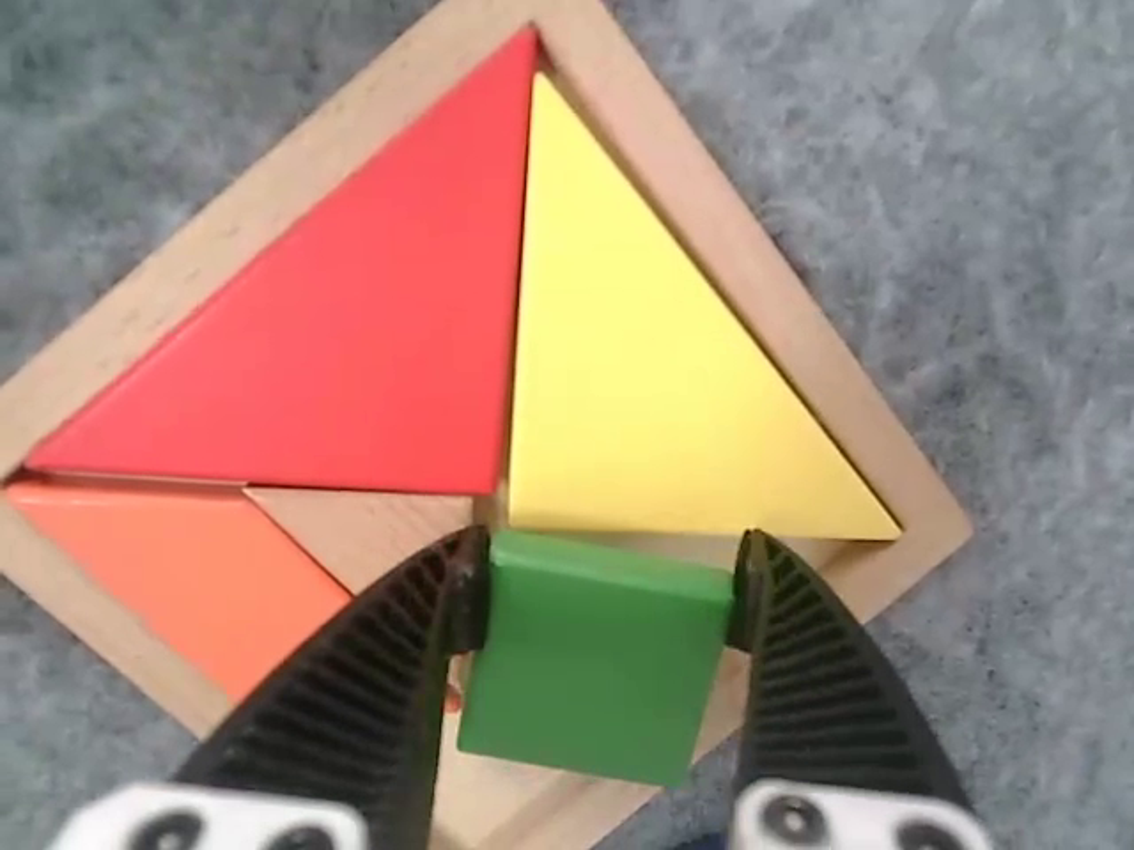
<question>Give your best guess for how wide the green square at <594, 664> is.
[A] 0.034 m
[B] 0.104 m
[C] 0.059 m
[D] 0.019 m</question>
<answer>A</answer>
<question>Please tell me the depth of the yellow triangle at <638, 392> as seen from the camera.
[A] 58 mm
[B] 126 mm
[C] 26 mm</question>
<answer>B</answer>
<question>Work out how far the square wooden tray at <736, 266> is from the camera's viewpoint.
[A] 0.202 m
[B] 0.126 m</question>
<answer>B</answer>
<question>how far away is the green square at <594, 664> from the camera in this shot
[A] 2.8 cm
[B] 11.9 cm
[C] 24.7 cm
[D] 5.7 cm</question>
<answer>B</answer>
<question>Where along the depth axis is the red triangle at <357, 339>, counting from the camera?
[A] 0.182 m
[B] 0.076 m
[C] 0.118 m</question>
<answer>C</answer>
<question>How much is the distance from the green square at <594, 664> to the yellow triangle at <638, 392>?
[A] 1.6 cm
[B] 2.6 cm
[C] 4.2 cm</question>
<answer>C</answer>
